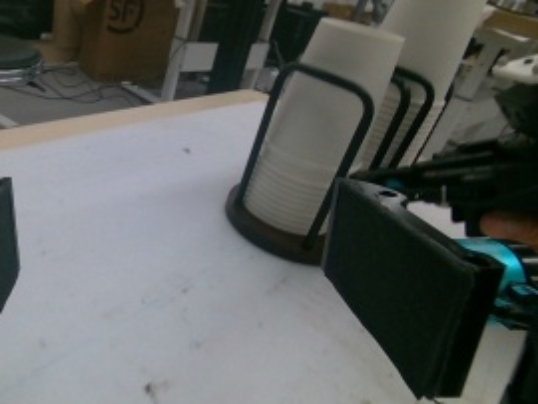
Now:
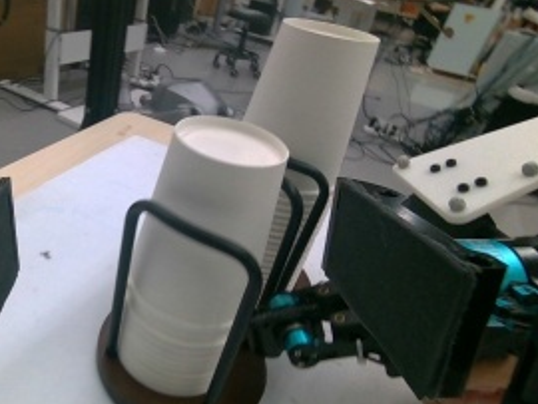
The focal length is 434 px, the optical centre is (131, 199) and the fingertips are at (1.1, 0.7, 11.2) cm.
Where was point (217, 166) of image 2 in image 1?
[353, 36]
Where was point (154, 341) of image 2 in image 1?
[280, 180]
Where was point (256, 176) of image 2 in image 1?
[380, 44]
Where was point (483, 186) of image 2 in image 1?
out of view
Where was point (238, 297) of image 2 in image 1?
[351, 132]
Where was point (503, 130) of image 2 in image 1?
out of view
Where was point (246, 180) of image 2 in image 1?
[371, 45]
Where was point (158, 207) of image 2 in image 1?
[304, 66]
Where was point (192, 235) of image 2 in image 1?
[326, 80]
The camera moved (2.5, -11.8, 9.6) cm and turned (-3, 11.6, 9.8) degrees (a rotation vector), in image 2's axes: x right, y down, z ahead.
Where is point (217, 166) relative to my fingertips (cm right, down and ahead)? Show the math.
In image 1: (353, 36)
Lens distortion: small
With the camera's turn undone = (353, 36) rotated by (3, -11.6, -9.8) degrees = (225, -4)
Disparity in y = -4 - 166 = -170 px
Pixels from centre = -4 - 199 = -203 px
Depth = (focal length × move down - pixels from centre × move ahead) / disparity = (434 × (-11.8) - (-203) × 9.6) / (-170) = (-5121.2 - (-1948.8)) / (-170) = -3172.4 / (-170) = 18.7 cm
Right of the camera = (x - centre x) × depth / focal length = (217 - 131) × 18.7 / 434 = 3.7 cm
Down from the camera = (y - centre y) × depth / focal length = (166 - 199) × 18.7 / 434 = -1.4 cm
From the fingertips = (right, down, depth) - fingertips = (3.7, -1.4, 18.7) - (1.1, 0.7, 11.2) = (2.6, -2.1, 7.5) cm
Is that point where the fingertips would close? no
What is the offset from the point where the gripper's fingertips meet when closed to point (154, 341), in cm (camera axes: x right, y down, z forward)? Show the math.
In image 1: (280, 180)
Lens distortion: small
With the camera's turn undone = (280, 180) rotated by (3, -11.6, -9.8) degrees = (181, 142)
Disparity in y = 142 - 341 = -199 px
Pixels from centre = 142 - 199 = -57 px
Depth = (focal length × move down - pixels from centre × move ahead) / disparity = (434 × (-11.8) - (-57) × 9.6) / (-199) = (-5121.2 - (-547.2)) / (-199) = -4574 / (-199) = 23.0 cm
Right of the camera = (x - centre x) × depth / focal length = (154 - 131) × 23.0 / 434 = 1.2 cm
Down from the camera = (y - centre y) × depth / focal length = (341 - 199) × 23.0 / 434 = 7.5 cm
From the fingertips = (right, down, depth) - fingertips = (1.2, 7.5, 23.0) - (1.1, 0.7, 11.2) = (0.1, 6.8, 11.8) cm
Is that point where the fingertips would close? no
